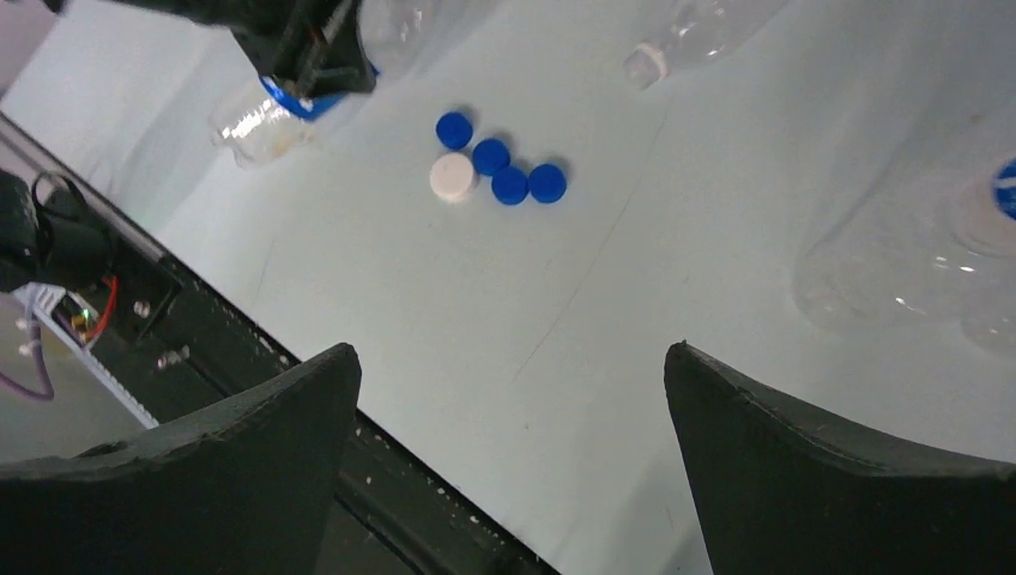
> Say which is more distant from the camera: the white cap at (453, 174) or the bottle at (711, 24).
The white cap
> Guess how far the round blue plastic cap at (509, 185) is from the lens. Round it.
42 cm
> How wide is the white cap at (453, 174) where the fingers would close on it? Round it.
4 cm
